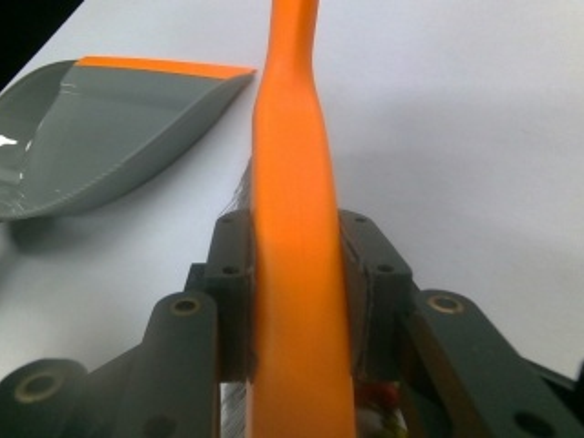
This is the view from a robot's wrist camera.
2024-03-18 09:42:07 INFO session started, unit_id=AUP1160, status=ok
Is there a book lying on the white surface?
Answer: No, there is no book on the white surface.
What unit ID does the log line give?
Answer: The log line gives the unit ID AUP1160.
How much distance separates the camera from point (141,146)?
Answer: 185 millimetres
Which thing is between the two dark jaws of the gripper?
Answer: An orange handle is between the gripper's jaws.
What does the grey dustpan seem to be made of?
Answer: The dustpan seems to be made of plastic.
